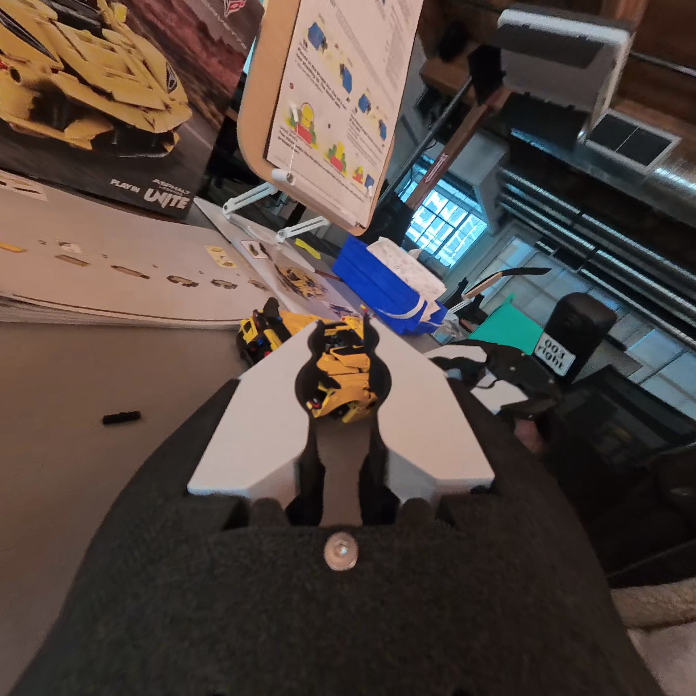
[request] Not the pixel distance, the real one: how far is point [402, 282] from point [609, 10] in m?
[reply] 3.51 meters
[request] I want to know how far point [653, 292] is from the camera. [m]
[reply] 4.76 meters
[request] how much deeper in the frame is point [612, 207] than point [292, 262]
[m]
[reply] 3.87 meters
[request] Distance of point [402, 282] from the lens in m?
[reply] 0.67 meters
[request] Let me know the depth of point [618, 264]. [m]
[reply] 4.96 meters
